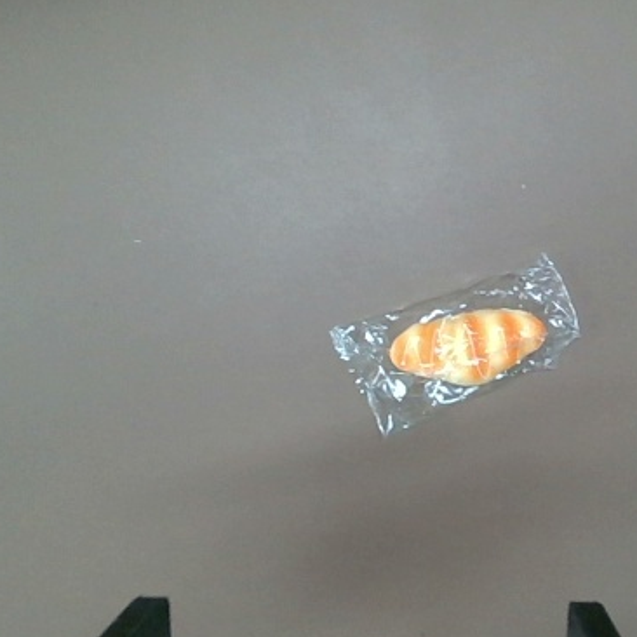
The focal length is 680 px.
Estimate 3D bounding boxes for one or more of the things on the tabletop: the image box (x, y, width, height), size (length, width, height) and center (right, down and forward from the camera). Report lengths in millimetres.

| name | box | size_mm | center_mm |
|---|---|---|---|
| plastic wrapped bread | [331, 256, 249, 179] | [205, 101, 26] | [124, 24, 574] |

